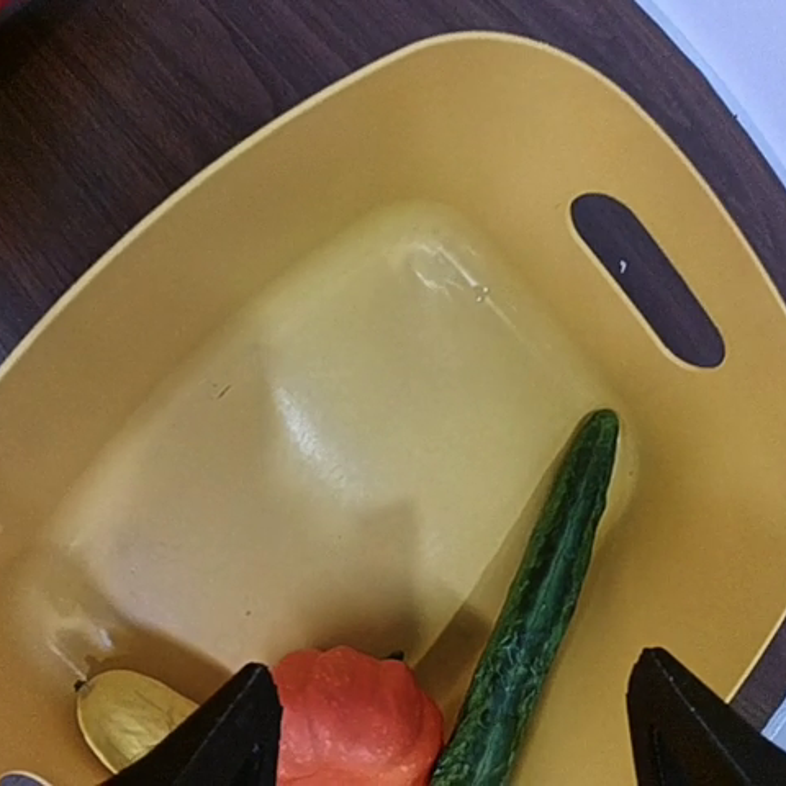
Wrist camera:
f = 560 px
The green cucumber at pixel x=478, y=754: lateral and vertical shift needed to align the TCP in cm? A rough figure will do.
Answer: 1cm to the right and 10cm down
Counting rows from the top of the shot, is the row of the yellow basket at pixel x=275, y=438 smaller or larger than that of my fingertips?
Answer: smaller
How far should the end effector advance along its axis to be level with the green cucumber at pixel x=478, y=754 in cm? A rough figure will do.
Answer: 4cm
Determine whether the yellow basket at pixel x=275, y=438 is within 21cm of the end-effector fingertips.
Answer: yes
